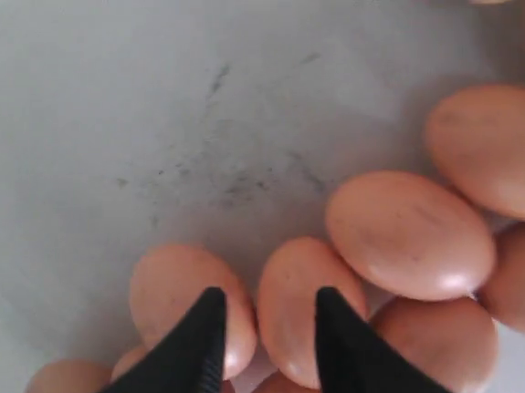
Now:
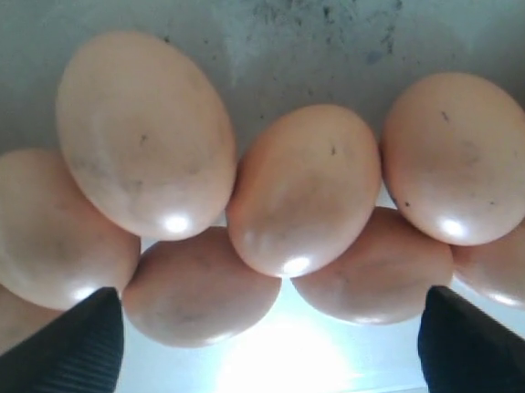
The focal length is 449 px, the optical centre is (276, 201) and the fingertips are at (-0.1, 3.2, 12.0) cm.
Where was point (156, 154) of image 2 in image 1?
[180, 308]
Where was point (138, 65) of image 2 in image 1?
[162, 263]
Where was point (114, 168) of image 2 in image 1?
[163, 326]
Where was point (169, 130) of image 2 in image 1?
[185, 293]
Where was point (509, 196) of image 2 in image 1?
[427, 248]
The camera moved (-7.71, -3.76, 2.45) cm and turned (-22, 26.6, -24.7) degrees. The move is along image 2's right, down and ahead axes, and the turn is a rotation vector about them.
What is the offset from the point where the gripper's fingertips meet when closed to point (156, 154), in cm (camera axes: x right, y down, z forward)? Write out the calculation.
In image 1: (180, 308)
Lens distortion: small
Without the rotation = (180, 308) rotated by (22, -26.6, 24.7) degrees = (-87, 22)
Disparity in x = -87 - 156 = -243 px
Pixels from centre = -87 - 276 = -363 px
Depth = (focal length * move right - pixels from centre * move ahead) / disparity = (449 * (-7.71) - (-363) * 2.45) / (-243) = (-3461.79 - (-889.35)) / (-243) = -2572.44 / (-243) = 10.6 cm
Right of the camera = (x - centre x) * depth / focal length = (156 - 276) * 10.6 / 449 = -2.8 cm
Down from the camera = (y - centre y) * depth / focal length = (154 - 201) * 10.6 / 449 = -1.1 cm
From the fingertips = (right, down, depth) - fingertips = (-2.8, -1.1, 10.6) - (-0.1, 3.2, 12.0) = (-2.7, -4.3, -1.4) cm
Between the fingers? no
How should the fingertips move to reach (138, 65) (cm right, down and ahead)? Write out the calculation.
In image 1: (162, 263)
Lens distortion: small
Without the rotation = (162, 263) rotated by (22, -26.6, 24.7) degrees = (-100, -48)
Disparity in x = -100 - 138 = -238 px
Pixels from centre = -100 - 276 = -376 px
Depth = (focal length * move right - pixels from centre * move ahead) / disparity = (449 * (-7.71) - (-376) * 2.45) / (-238) = (-3461.79 - (-921.2)) / (-238) = -2540.59 / (-238) = 10.7 cm
Right of the camera = (x - centre x) * depth / focal length = (138 - 276) * 10.7 / 449 = -3.3 cm
Down from the camera = (y - centre y) * depth / focal length = (65 - 201) * 10.7 / 449 = -3.2 cm
From the fingertips = (right, down, depth) - fingertips = (-3.3, -3.2, 10.7) - (-0.1, 3.2, 12.0) = (-3.2, -6.4, -1.3) cm
Between the fingers? no
